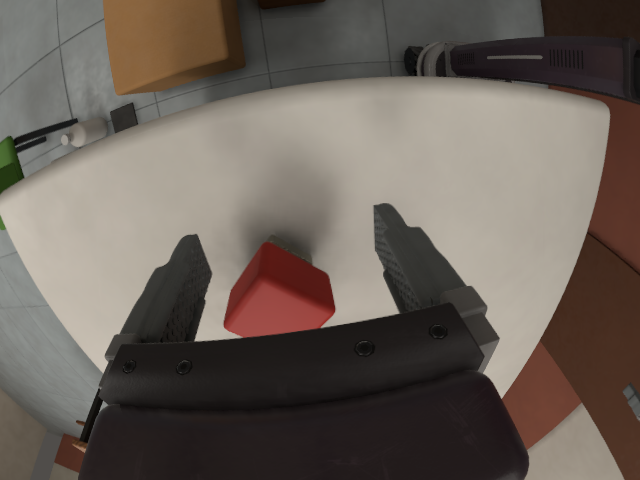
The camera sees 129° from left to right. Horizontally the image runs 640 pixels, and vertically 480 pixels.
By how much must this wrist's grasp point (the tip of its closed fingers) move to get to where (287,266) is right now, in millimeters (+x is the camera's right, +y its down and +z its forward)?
(-3, 16, 23)

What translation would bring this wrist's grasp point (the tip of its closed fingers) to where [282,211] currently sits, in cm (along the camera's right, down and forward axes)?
(-1.0, -2.2, 5.6)

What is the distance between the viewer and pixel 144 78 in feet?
2.026

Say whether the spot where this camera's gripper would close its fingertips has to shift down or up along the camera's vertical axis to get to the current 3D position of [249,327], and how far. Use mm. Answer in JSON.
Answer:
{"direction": "down", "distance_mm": 55}

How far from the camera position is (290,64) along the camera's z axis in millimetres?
939

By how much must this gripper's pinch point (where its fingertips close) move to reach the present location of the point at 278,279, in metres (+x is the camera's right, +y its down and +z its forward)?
(-0.006, 0.022, 0.006)

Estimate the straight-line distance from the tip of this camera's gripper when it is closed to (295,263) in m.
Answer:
0.035

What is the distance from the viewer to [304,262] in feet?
0.636

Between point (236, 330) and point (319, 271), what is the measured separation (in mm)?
70

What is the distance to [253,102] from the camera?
6.68 inches

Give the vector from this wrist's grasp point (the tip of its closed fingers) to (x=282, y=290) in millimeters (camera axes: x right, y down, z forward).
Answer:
(-4, 28, 6)

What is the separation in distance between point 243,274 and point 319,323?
61 millimetres

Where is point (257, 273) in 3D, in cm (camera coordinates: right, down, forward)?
(-3.5, 1.9, 15.7)

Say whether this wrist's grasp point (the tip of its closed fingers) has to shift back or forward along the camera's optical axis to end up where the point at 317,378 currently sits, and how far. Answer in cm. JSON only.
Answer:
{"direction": "back", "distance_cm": 9.8}

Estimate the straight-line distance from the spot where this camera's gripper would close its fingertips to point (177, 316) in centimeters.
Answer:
7.0

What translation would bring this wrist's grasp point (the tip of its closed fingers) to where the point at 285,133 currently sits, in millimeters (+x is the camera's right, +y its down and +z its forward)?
(-5, -72, 28)

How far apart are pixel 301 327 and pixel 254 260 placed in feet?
0.172

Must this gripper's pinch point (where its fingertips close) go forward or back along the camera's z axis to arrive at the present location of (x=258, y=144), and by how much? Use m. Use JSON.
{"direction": "forward", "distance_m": 0.030}

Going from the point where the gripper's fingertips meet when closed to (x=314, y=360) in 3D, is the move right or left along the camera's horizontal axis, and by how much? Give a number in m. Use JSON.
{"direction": "right", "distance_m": 0.016}

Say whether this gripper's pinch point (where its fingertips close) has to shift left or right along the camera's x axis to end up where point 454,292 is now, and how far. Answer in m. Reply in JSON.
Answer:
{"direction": "right", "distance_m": 0.060}
